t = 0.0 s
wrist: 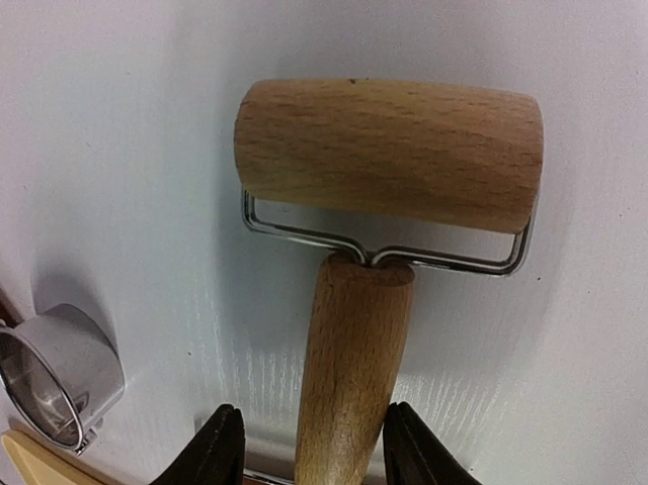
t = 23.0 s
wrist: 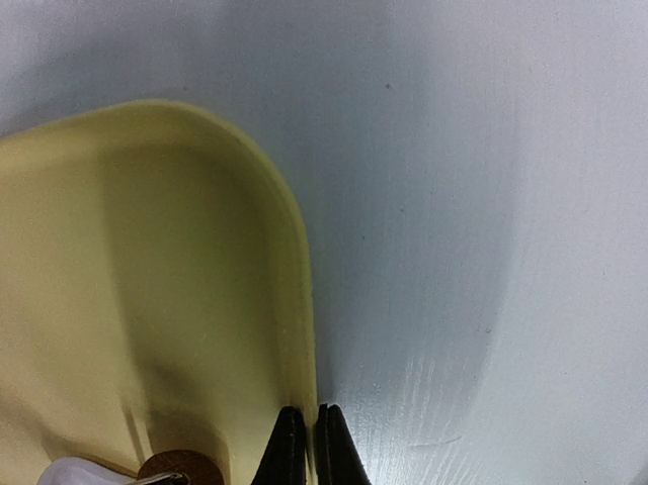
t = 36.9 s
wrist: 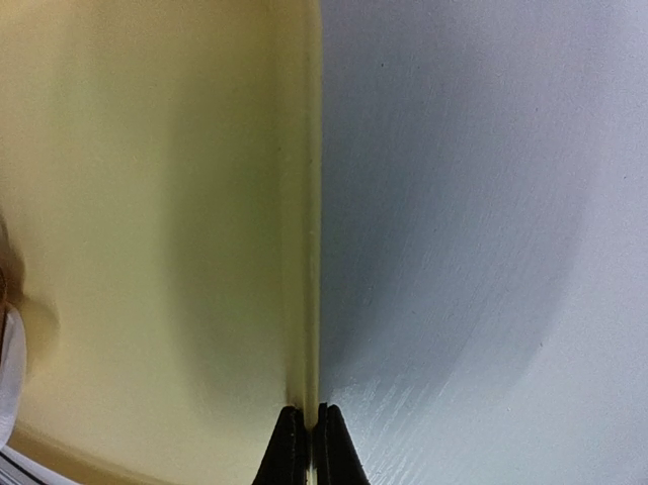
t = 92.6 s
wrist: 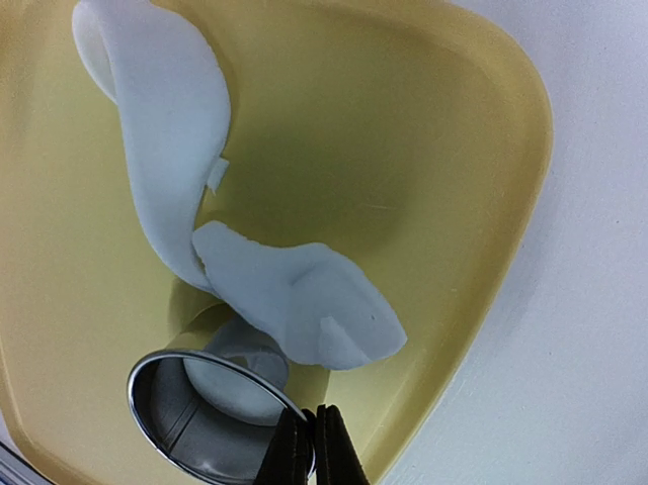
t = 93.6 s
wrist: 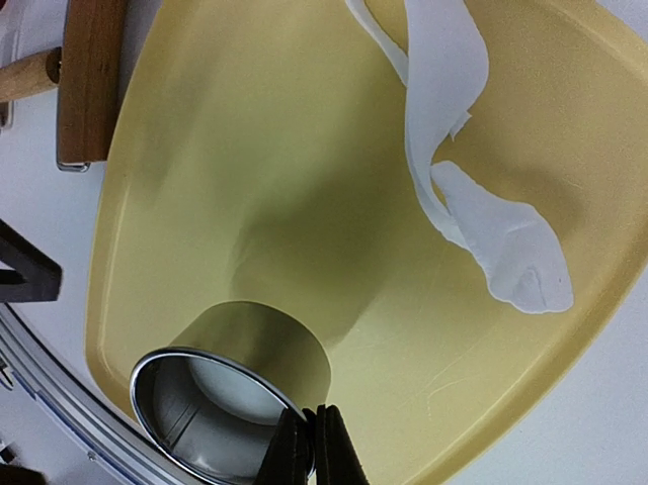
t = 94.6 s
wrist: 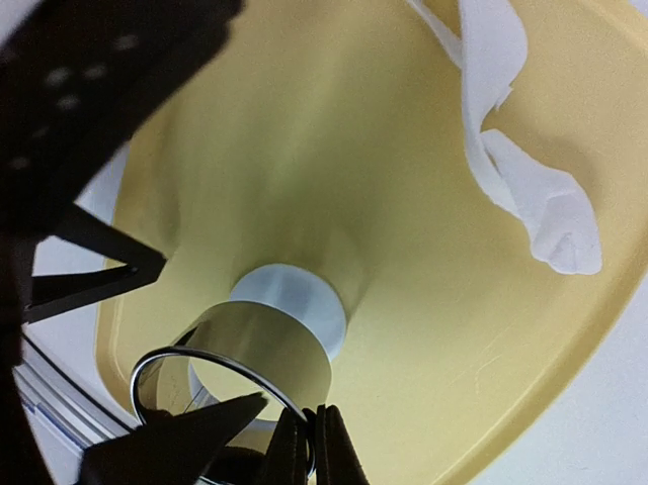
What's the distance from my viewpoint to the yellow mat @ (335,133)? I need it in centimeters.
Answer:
Around 12.8 cm
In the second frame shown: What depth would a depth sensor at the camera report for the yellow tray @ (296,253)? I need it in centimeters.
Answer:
Around 8.2 cm
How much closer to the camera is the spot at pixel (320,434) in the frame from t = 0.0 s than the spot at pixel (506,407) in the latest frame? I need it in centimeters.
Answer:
5.0 cm
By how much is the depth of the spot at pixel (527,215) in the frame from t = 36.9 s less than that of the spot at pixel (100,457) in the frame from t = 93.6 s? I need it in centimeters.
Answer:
15.6 cm
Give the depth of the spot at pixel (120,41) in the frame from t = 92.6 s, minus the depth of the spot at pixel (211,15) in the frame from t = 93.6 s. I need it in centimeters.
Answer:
-4.4 cm
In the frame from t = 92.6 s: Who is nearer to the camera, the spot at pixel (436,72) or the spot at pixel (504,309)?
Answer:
The spot at pixel (436,72)
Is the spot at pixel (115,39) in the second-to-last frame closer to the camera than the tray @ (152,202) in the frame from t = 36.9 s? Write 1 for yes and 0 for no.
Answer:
0
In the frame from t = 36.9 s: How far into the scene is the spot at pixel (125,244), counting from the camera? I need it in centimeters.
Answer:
Around 8.5 cm
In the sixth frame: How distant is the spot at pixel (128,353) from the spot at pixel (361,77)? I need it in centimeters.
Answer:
Around 19.5 cm
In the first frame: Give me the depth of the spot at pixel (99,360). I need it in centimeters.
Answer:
Around 12.0 cm
